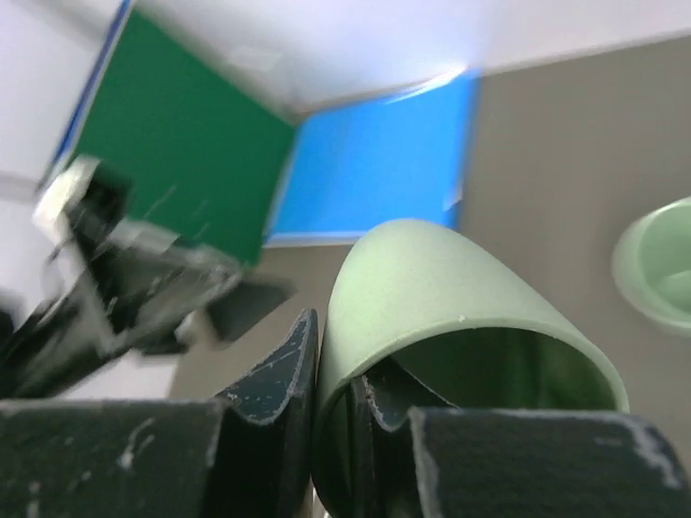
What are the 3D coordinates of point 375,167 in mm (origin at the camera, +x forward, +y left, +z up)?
(618, -43, 138)

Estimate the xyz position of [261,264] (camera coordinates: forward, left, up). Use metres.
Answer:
(0.714, 0.141, -0.004)

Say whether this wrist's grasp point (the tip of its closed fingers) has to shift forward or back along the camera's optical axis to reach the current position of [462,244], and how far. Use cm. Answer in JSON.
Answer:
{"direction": "back", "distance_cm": 1.9}

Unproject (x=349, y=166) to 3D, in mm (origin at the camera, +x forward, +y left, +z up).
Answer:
(649, -6, 147)

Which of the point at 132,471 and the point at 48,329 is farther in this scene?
the point at 48,329

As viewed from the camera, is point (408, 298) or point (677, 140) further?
point (677, 140)

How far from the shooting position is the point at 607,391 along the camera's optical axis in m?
0.098

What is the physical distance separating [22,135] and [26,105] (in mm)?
47

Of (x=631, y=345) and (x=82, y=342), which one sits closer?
(x=82, y=342)

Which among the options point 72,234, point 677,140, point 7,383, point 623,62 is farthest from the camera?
point 623,62

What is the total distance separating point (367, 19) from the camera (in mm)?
521

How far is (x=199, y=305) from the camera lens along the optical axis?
256 millimetres

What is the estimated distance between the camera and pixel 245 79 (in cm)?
69.8

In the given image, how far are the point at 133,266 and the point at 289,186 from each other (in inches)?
18.73

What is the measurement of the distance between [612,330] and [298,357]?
0.403m

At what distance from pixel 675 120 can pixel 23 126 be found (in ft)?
2.792

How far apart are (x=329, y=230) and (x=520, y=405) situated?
1.674 ft

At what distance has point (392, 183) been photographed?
0.589 meters

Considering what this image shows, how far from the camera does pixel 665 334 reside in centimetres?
37.5

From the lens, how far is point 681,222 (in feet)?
0.994

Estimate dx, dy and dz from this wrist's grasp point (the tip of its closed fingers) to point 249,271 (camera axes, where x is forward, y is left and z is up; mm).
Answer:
(578, 160, 5)

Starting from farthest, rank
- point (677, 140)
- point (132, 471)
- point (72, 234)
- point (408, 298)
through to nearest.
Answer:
point (677, 140) > point (72, 234) > point (408, 298) > point (132, 471)

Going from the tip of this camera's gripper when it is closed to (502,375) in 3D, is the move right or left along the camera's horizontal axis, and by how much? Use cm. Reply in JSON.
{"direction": "right", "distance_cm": 5.7}

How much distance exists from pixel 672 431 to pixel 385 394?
40.2 cm

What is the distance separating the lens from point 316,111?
73.9cm

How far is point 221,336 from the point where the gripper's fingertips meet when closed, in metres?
0.220

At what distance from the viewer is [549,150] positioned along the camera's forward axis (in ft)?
1.595
